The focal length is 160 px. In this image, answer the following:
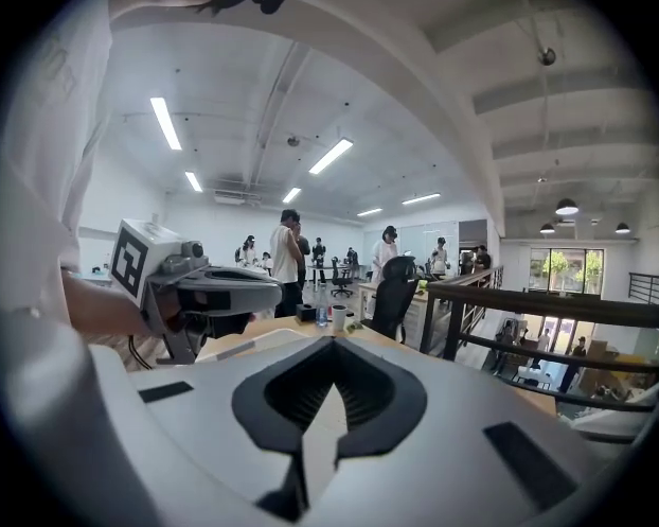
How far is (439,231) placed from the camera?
14.083ft

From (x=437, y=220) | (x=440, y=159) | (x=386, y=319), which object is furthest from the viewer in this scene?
(x=437, y=220)

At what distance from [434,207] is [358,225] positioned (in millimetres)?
3019

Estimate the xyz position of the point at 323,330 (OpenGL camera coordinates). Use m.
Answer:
(-0.031, -0.353, -0.815)

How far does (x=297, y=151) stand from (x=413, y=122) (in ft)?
8.325

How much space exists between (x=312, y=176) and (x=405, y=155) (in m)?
2.655

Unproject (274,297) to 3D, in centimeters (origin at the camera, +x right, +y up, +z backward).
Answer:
(-5.6, -3.5, -16.0)

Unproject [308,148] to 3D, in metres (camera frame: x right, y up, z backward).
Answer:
(-0.482, 2.598, -3.164)

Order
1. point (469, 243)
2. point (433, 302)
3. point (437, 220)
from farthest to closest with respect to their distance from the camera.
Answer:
point (437, 220) > point (469, 243) > point (433, 302)

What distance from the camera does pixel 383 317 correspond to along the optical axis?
104.2 cm

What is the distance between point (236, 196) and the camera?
4.452 meters

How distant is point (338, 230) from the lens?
6276mm

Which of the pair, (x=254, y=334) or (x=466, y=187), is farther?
(x=466, y=187)

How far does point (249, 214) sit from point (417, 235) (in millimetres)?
5676

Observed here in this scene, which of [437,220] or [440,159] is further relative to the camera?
[437,220]

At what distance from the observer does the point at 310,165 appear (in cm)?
388.3

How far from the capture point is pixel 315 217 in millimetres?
5783

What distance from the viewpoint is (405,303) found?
118.5 cm

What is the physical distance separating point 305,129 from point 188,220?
169.14 inches

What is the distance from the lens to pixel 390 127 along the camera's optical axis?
2.388 meters

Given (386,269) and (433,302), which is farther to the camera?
(386,269)

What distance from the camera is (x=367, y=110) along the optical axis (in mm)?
2051

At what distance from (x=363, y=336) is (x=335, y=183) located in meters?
5.118
